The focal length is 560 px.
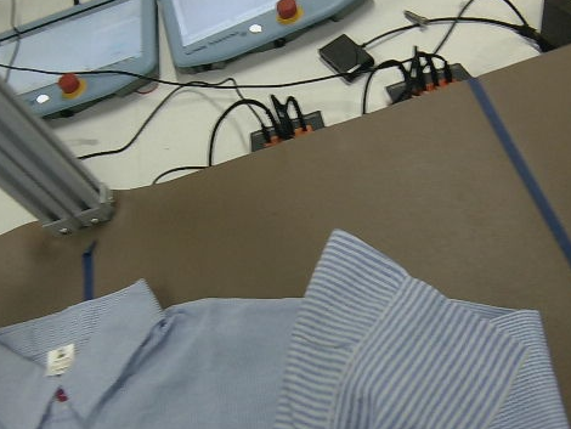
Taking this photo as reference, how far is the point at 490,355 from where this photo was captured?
0.18m

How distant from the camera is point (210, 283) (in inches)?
19.19

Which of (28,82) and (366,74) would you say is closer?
(366,74)

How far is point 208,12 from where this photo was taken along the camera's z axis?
824 millimetres

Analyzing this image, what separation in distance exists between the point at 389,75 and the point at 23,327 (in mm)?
495

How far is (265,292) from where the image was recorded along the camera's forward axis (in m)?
0.47

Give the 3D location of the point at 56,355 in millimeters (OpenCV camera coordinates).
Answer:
(-198, 122, 489)

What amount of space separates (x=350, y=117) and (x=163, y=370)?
0.38m

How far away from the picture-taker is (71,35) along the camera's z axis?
2.893 ft

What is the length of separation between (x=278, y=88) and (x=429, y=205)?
34.5 cm

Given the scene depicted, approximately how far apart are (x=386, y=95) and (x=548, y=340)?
38.1 centimetres

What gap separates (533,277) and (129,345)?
0.33m

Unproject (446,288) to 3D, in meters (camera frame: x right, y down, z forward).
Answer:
(0.123, 0.057, 0.427)

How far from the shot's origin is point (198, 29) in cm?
80.9

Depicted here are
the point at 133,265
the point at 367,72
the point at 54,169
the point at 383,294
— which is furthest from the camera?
the point at 367,72

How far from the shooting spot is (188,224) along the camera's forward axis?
52.8 cm

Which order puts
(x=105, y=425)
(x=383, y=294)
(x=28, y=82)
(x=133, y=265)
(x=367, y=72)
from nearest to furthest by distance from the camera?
(x=383, y=294), (x=105, y=425), (x=133, y=265), (x=367, y=72), (x=28, y=82)

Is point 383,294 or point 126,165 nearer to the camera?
point 383,294

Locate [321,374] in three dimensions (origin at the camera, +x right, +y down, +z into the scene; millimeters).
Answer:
(12, 53, 187)

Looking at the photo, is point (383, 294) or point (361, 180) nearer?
point (383, 294)

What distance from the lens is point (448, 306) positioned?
0.627 ft

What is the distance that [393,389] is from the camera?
0.568 ft

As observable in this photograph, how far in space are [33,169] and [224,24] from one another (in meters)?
0.41
